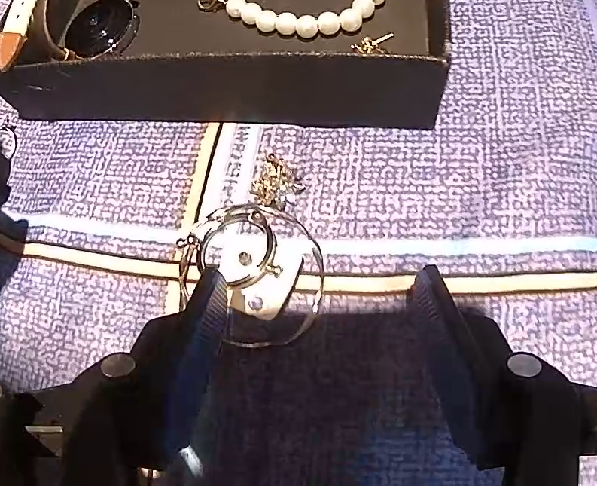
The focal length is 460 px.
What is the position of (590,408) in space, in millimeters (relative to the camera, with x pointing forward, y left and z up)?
(72, -54, -35)

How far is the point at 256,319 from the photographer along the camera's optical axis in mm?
154

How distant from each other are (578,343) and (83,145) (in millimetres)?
210

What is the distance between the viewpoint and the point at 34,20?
0.501 ft

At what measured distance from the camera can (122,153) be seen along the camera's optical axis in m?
0.184

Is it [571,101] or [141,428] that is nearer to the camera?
[141,428]

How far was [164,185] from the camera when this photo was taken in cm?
17.7

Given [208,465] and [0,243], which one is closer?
[208,465]

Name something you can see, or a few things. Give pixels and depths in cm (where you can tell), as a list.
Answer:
- gold charm [277,181]: 17.0 cm
- thin ring [2,143]
- black tray [228,102]: 16.6 cm
- white card [255,266]: 15.8 cm
- watch [78,20]: 20.3 cm

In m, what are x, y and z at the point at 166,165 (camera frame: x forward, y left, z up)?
(0.179, 0.053, 0.030)

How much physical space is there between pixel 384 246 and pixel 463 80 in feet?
0.249

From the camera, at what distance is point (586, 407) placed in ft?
0.238

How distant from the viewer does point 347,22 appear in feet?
0.582

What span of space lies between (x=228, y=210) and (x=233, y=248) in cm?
1.5

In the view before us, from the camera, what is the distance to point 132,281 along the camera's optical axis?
6.54 inches

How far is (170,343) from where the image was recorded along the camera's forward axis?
0.309ft

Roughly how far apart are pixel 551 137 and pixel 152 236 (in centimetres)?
15.6
